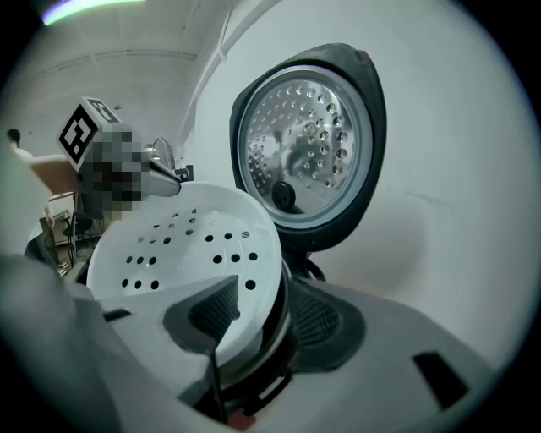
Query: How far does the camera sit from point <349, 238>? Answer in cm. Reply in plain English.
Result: Looking through the camera, point <349, 238> is about 27.6 centimetres away.
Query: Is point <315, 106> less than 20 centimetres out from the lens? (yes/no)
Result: Yes
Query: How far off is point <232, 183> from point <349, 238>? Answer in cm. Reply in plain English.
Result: Point <349, 238> and point <232, 183> are 65.4 centimetres apart.
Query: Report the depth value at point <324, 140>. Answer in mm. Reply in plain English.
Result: Point <324, 140> has a depth from the camera of 124 millimetres.
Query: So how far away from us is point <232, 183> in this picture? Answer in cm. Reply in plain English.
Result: From the lens, point <232, 183> is about 73.0 centimetres away.
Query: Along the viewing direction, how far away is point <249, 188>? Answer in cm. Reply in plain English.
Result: From where the picture was taken, point <249, 188> is about 25.4 centimetres away.
